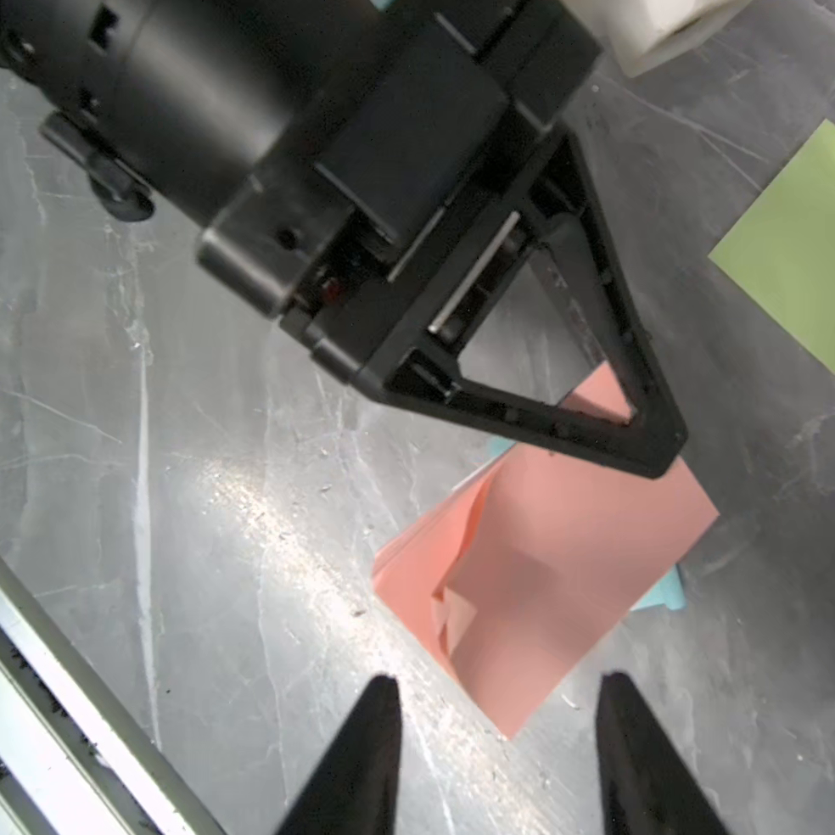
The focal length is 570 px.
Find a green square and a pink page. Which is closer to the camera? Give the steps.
Green square: pixel (826, 251), depth ≈ 23.2 cm
Pink page: pixel (521, 569), depth ≈ 13.7 cm
Comparison: 13.7 < 23.2
Answer: pink page
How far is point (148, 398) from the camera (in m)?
0.24
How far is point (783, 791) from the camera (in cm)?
21.3
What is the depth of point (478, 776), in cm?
21.9
